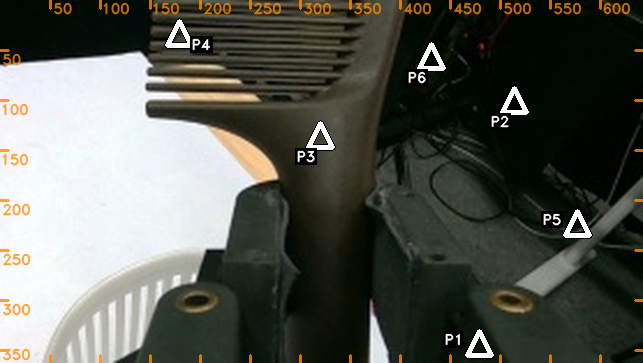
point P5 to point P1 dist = 1.8 m
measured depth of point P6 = 1.7 m
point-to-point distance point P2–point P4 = 1.7 m
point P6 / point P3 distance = 1.7 m
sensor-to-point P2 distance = 1.6 m
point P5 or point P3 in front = point P3
